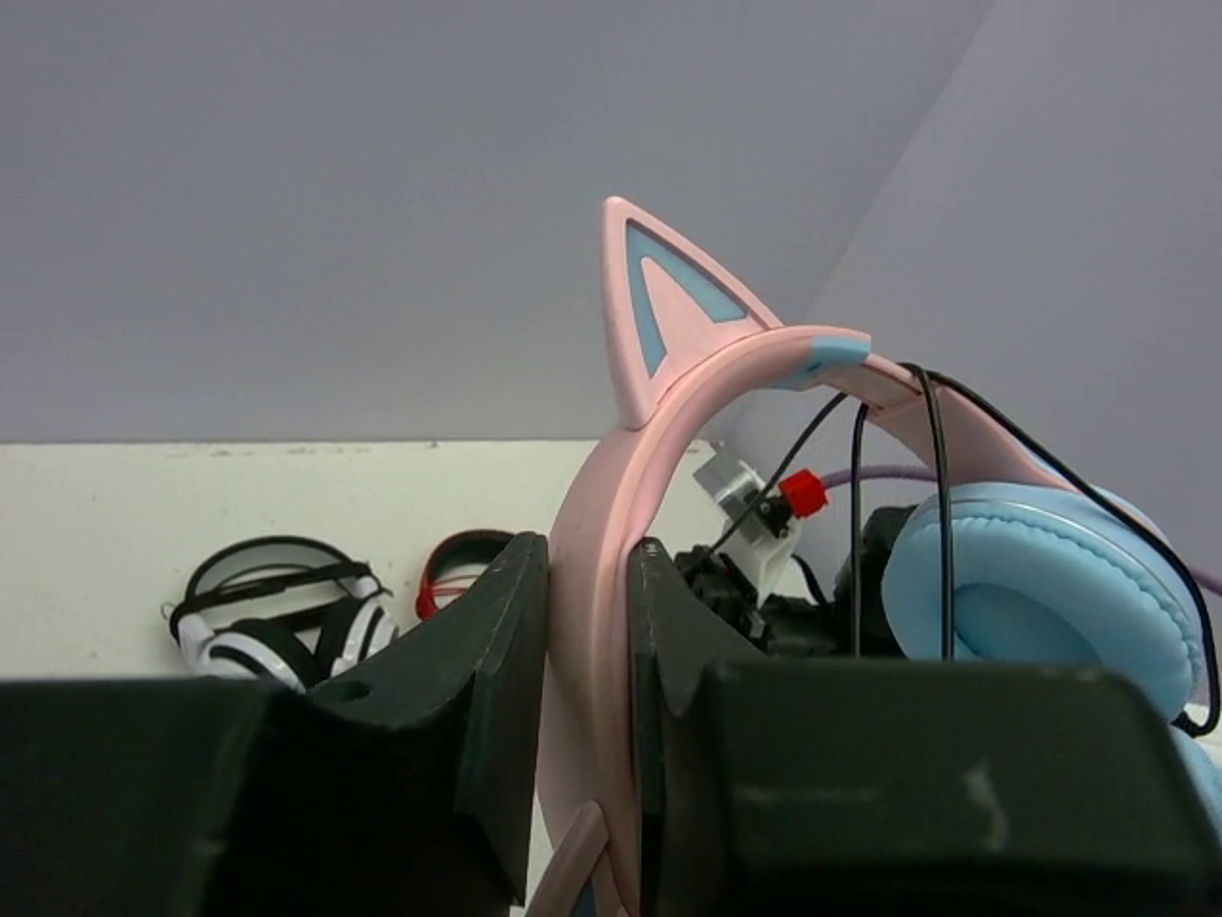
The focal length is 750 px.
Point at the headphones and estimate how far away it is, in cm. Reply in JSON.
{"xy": [256, 648], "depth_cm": 51.6}
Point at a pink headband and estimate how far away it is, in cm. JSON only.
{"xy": [694, 342], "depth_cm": 15.6}
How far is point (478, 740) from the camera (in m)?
0.068
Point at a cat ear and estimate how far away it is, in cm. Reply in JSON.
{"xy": [676, 306], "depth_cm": 15.8}
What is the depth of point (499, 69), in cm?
61.9
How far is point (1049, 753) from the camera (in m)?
0.032
